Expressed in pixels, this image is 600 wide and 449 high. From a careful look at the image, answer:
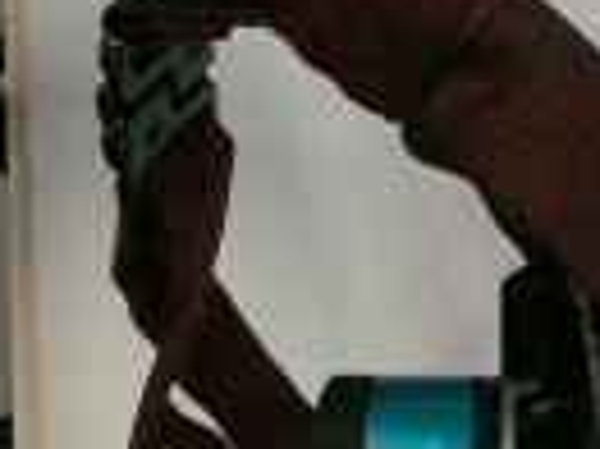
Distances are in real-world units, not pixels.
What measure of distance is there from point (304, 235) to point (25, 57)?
6.54 inches

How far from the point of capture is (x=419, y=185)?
1.007 ft

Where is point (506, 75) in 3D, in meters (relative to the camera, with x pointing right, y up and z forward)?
(0.019, 0.014, 0.091)

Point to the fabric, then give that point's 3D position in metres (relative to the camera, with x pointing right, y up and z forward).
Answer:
[460, 52], at (0.015, 0.016, 0.092)

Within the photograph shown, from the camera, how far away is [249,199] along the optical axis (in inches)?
13.02

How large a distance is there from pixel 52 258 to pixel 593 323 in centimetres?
28.3

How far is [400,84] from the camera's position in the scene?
0.094 m

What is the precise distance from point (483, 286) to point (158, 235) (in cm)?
15.6

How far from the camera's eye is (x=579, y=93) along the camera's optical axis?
0.091 meters

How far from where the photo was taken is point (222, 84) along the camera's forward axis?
36.7 centimetres

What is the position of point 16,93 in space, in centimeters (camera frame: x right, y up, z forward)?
(-10.4, 4.8, 41.1)

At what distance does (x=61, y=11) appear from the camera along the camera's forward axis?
16.96 inches

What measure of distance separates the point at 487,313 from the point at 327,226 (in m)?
0.063

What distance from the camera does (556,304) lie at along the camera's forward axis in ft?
0.311

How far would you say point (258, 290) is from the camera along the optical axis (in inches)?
12.08
